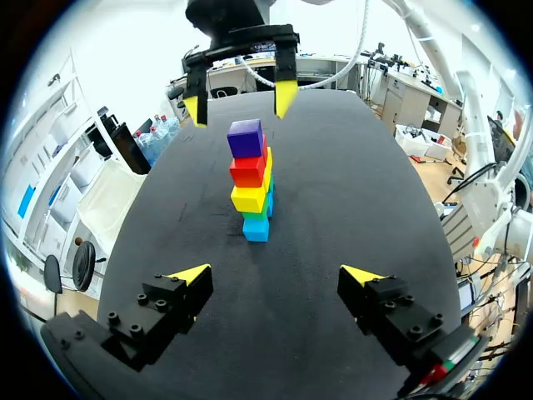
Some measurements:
Vertical direction in the photo, the blue cube @ (254, 228) to the purple cube @ (245, 135): up.
toward the blue cube @ (254, 228), the camera-relative depth direction for the purple cube @ (245, 135): farther
